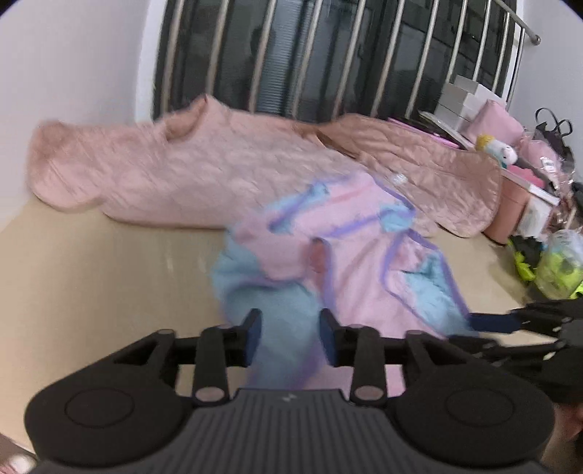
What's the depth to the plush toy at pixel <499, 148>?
48.2 centimetres, roughly.
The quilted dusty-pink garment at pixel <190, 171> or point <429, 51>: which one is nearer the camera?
The quilted dusty-pink garment at pixel <190, 171> is nearer the lens.
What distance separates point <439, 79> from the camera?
It's about 75.6 centimetres away.
